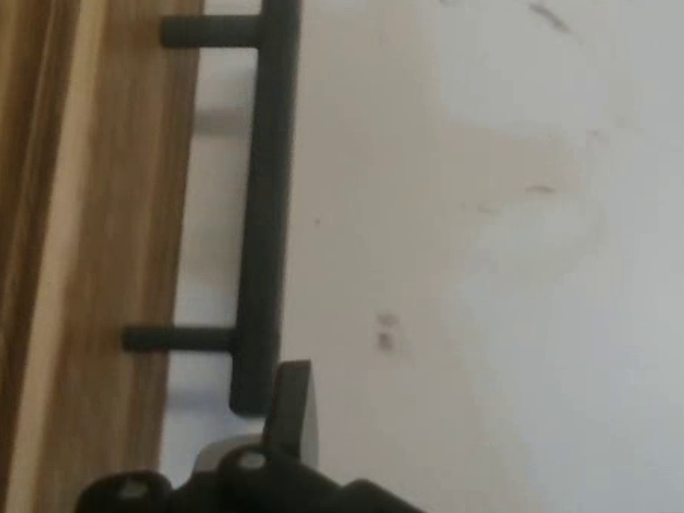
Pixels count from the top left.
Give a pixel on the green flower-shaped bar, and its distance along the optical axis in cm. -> The camera can't see the green flower-shaped bar from here.
